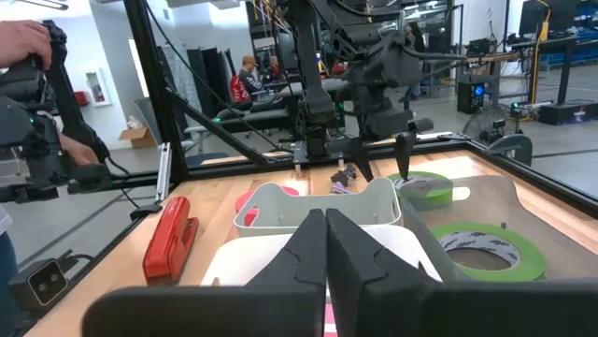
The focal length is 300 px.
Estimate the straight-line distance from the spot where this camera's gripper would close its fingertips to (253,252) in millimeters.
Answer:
221

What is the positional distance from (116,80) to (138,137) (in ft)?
2.991

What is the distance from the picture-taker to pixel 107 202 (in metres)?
3.166

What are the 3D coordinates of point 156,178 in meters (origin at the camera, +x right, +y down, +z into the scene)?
(-0.370, 0.021, 0.792)

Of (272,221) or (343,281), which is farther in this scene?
(272,221)

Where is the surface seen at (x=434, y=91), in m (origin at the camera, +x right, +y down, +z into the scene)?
(2.622, -1.507, 5.750)

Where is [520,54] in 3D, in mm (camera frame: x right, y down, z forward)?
(2678, -1384, 3591)

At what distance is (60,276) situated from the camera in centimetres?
39.4

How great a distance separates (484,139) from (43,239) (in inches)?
149.00

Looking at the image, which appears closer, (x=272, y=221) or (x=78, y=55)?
(x=272, y=221)

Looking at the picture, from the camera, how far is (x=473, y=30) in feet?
14.988

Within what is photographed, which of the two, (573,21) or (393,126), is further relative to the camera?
(573,21)

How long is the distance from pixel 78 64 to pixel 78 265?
200.41 inches

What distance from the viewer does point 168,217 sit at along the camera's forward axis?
45.7 centimetres

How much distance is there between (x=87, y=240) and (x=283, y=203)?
104.22 inches

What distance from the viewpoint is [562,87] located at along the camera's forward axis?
3.524 m

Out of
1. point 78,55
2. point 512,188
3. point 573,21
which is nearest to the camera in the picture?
point 512,188

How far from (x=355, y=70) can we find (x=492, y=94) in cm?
467.9

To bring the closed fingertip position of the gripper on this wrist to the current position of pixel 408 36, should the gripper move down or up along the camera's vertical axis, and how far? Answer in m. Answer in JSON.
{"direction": "up", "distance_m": 0.211}

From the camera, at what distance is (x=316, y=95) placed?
0.700 metres

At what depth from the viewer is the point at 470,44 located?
453.8 centimetres

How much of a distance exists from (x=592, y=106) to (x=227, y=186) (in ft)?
14.890

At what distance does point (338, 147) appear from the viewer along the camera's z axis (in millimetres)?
511

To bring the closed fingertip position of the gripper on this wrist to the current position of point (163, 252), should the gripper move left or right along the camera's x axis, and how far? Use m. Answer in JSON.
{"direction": "left", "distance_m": 0.183}

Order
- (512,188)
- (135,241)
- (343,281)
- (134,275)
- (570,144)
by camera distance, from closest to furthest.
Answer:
1. (343,281)
2. (512,188)
3. (134,275)
4. (135,241)
5. (570,144)

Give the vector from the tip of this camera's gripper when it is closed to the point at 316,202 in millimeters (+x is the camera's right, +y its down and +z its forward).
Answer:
(18, 30, 351)

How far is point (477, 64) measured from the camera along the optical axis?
4386 mm
